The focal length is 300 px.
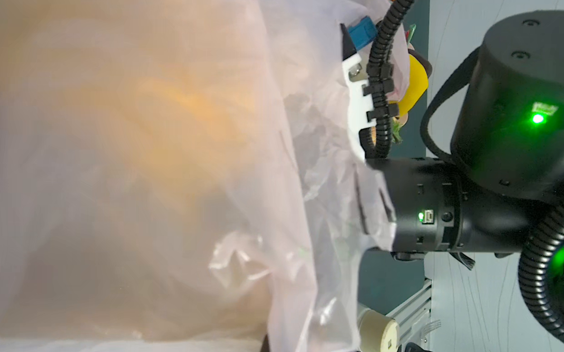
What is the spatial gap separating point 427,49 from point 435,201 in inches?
26.78

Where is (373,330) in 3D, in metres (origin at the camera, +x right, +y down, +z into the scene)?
(0.109, 0.172, 0.358)

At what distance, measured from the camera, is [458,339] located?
27.54 inches

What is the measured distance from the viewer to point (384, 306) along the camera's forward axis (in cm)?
57.8

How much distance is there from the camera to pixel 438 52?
71.8 cm

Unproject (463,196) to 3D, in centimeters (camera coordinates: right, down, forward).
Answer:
(10.5, 1.1, 17.6)

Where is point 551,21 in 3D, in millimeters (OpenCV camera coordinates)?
(126, -67, 144)

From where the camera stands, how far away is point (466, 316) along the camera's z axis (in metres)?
0.682

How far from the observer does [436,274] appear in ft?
2.348

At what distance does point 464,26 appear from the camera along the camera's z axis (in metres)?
0.682

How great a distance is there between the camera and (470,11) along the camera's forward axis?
2.204 ft

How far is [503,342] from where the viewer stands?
0.637 meters

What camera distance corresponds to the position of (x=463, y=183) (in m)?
0.178
